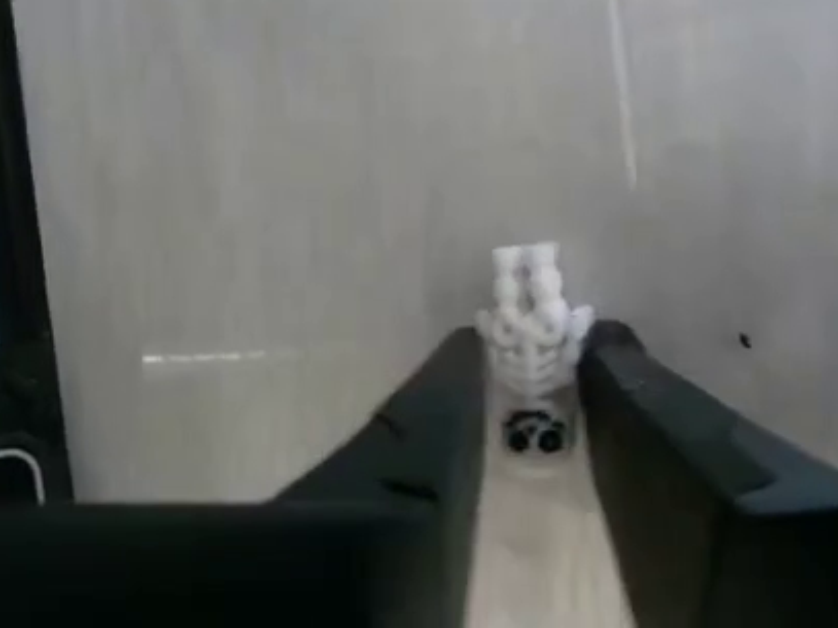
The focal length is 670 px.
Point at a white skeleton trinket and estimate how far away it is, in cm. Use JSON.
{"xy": [530, 324], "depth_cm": 9.3}
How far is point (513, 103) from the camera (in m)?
0.095
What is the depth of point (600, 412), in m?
0.092
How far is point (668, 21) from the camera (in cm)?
8.8
